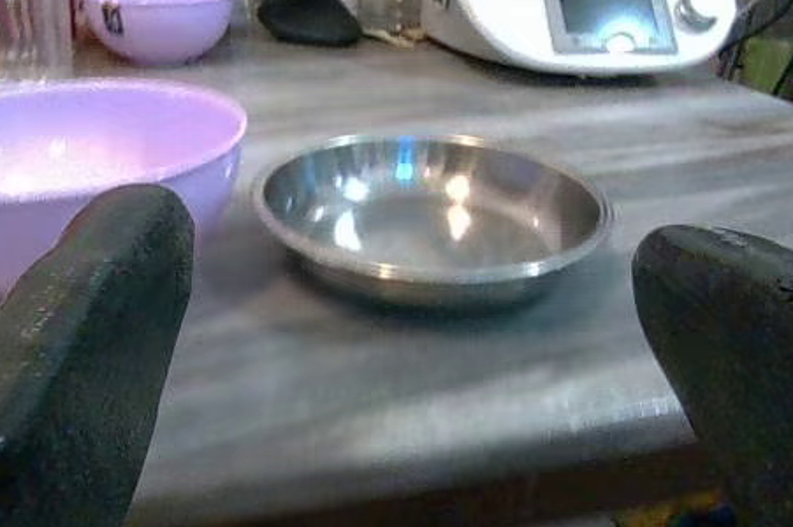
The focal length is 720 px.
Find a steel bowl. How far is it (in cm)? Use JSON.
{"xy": [451, 222], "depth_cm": 35.0}
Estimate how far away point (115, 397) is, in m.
0.07
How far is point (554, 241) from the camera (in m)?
0.33
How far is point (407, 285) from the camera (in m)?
0.26
